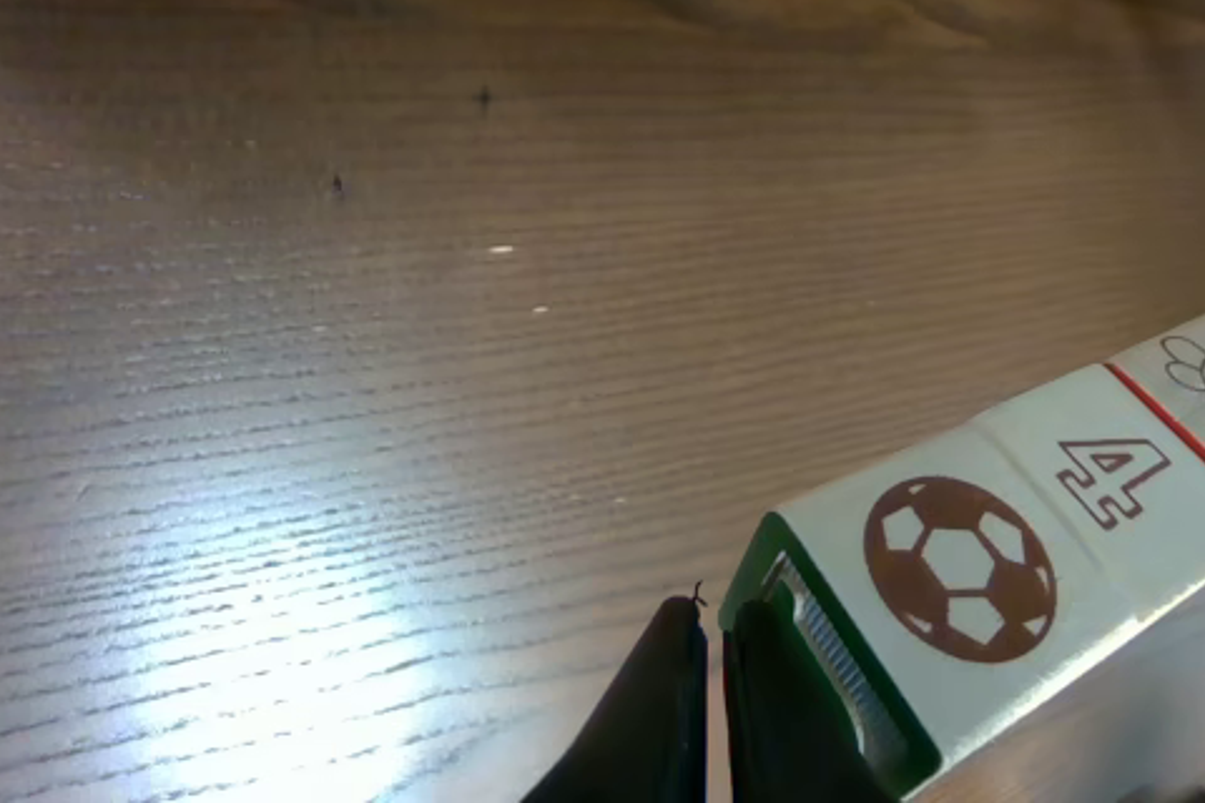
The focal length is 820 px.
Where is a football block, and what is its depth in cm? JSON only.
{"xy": [967, 568], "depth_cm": 8.2}
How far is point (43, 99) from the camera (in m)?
0.149
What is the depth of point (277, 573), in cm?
18.6
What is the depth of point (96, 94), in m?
0.153
